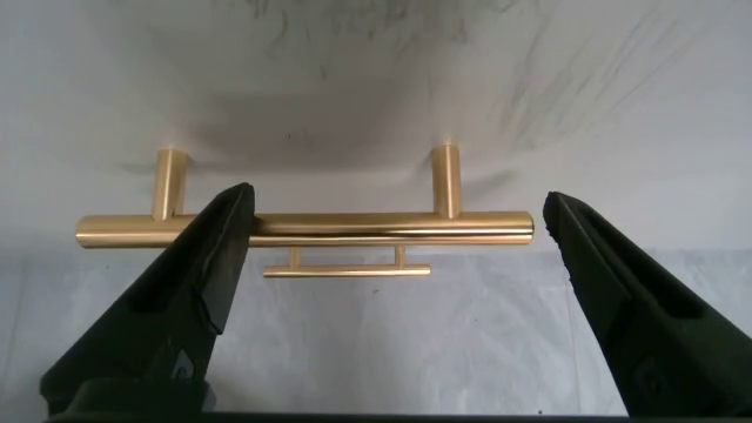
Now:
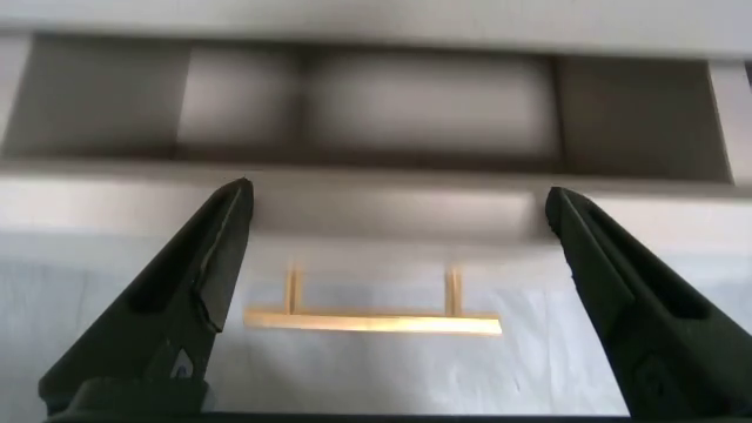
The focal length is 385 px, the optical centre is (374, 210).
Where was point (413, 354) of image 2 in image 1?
[413, 380]
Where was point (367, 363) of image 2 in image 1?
[359, 394]
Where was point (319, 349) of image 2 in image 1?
[300, 380]
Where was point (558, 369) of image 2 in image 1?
[590, 390]
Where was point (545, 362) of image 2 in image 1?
[574, 382]
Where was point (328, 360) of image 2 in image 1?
[312, 392]
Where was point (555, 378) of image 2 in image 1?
[586, 401]
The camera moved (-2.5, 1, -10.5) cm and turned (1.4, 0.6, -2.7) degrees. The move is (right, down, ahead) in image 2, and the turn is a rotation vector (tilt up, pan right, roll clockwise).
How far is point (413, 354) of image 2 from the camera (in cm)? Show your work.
In image 1: (413, 380)
Lens distortion: small
With the camera's turn undone = (413, 380) rotated by (-1.4, -0.6, 2.7) degrees = (401, 393)
Shift in y = 393 - 354 = 39 px
Pixels from centre = 393 - 210 = 183 px
Depth = (focal length · move down - pixels from centre · move ahead) / shift = (385 · 1 - 183 · (-10.5)) / 39 = (385 - (-1921.5)) / 39 = 2306.5 / 39 = 59.1 cm
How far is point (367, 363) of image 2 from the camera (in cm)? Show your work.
In image 1: (359, 394)
Lens distortion: small
With the camera's turn undone = (359, 394) rotated by (-1.4, -0.6, 2.7) degrees = (346, 405)
Shift in y = 405 - 363 = 42 px
Pixels from centre = 405 - 210 = 195 px
Depth = (focal length · move down - pixels from centre · move ahead) / shift = (385 · 1 - 195 · (-10.5)) / 42 = (385 - (-2047.5)) / 42 = 2432.5 / 42 = 57.9 cm
